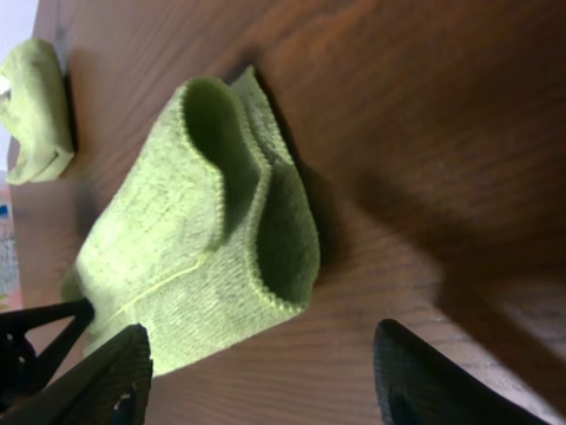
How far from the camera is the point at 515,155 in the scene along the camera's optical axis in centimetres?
9.0

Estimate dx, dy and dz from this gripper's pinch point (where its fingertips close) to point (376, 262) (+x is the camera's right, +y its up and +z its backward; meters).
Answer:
(0.036, 0.019, -0.025)

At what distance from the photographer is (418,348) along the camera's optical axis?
78 millimetres

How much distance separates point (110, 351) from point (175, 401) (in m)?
0.188

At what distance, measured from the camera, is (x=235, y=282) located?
0.127 m

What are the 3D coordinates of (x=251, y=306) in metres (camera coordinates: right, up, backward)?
(-0.010, -0.031, -0.125)

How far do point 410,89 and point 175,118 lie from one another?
8.0 cm

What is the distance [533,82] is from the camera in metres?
0.087

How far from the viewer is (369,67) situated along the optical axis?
0.117m

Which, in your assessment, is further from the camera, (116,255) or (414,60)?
(116,255)

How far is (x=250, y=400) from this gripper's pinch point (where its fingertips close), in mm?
96

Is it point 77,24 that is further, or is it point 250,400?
point 77,24

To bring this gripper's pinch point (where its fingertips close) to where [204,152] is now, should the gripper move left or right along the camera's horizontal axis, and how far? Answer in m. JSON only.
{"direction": "left", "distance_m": 0.022}

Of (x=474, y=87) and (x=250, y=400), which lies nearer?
(x=474, y=87)

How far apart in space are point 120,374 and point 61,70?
42.9 cm

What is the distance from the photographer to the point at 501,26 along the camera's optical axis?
0.090 m

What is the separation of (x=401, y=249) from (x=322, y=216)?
0.102 feet

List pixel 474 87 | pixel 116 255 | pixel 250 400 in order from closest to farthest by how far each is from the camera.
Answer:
1. pixel 474 87
2. pixel 250 400
3. pixel 116 255

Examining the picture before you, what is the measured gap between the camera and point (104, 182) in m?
0.313

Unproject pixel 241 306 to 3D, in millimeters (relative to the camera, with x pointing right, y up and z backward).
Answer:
(-14, -32, -129)

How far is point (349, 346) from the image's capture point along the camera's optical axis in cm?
13.0

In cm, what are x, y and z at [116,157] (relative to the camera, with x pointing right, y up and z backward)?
(-12.9, 4.2, -28.6)

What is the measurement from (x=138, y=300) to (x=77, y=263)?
111mm

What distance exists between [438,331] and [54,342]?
11.78 inches

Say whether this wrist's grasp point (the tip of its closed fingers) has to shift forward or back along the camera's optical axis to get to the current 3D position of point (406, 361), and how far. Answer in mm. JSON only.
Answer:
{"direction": "back", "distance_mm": 18}

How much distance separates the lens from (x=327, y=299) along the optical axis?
5.36 inches

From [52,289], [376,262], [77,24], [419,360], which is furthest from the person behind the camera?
[52,289]
